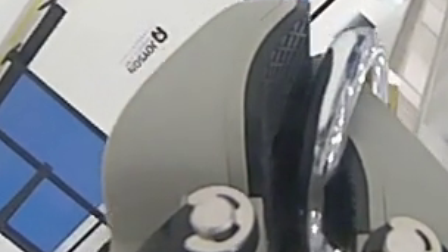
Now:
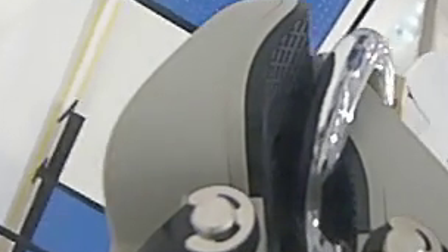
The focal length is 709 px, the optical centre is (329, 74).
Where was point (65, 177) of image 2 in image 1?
[35, 65]
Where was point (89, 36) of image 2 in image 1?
out of view
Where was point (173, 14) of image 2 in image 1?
out of view
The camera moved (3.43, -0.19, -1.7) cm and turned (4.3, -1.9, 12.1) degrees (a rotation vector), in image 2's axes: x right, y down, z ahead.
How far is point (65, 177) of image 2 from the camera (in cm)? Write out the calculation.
Same point in image 1: (35, 65)
Lens distortion: small
Without the rotation = (35, 65) rotated by (-4.3, 1.9, -12.1) degrees = (71, 177)
Shift in x = 71 - 65 = 6 px, too small to triangulate
Depth by eye ≈ 469.5 cm
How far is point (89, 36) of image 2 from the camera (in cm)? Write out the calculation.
Same point in image 1: out of view, so can't triangulate
Depth by eye ≈ 381.6 cm
